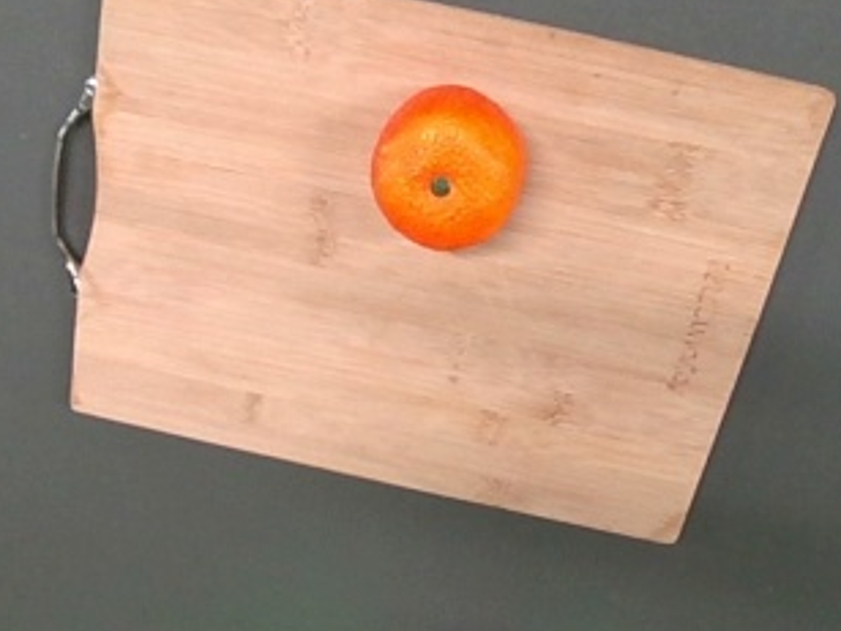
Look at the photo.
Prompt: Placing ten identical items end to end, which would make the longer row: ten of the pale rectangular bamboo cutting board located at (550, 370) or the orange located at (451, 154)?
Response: The pale rectangular bamboo cutting board

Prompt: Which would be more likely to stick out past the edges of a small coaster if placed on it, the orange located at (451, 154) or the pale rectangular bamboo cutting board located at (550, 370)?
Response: The pale rectangular bamboo cutting board

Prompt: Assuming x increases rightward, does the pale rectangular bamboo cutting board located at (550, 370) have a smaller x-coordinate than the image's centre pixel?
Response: No

